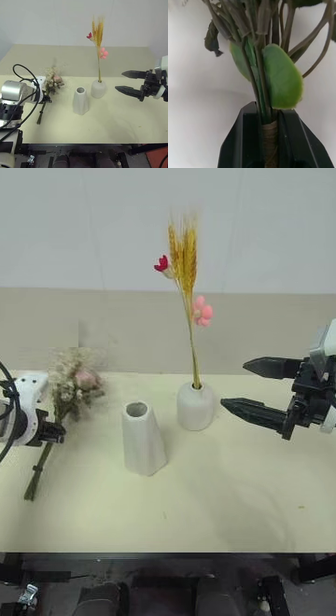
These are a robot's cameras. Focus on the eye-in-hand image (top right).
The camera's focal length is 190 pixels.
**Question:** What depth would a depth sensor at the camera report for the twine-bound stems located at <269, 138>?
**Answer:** 8.1 cm

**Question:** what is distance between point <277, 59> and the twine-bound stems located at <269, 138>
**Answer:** 3.4 cm

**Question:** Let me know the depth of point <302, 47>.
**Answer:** 9.7 cm

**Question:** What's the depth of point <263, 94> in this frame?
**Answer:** 8.0 cm

